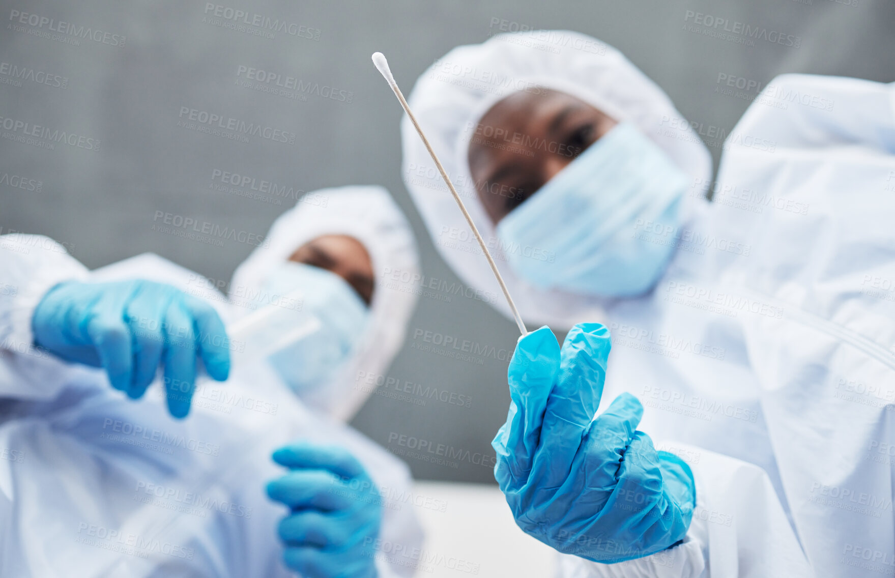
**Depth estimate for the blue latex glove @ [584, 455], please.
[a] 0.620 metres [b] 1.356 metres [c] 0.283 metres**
c

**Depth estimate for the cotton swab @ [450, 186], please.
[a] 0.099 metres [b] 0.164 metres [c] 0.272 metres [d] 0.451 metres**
c

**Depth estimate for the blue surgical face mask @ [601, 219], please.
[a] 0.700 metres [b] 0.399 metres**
b

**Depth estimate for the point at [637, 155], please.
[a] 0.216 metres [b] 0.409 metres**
b

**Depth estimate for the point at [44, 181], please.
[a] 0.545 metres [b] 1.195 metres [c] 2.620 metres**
a

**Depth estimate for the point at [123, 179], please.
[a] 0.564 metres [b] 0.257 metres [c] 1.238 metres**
a

